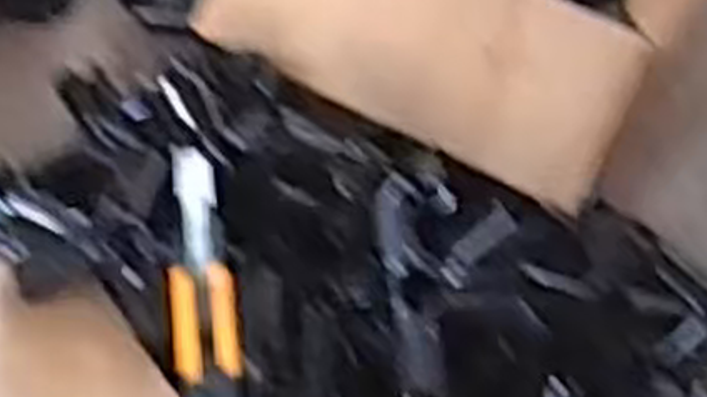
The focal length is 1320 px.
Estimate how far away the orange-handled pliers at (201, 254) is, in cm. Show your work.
Edge pixels: (177, 149), (204, 383)
Actual span parallel to the image plane ~ 13.9 cm
Apparent span = sqrt((204 - 177)**2 + (383 - 149)**2) = 236 px
Distance = focal length * actual span / apparent span = 1320 * 13.9 / 236 = 77.7 cm
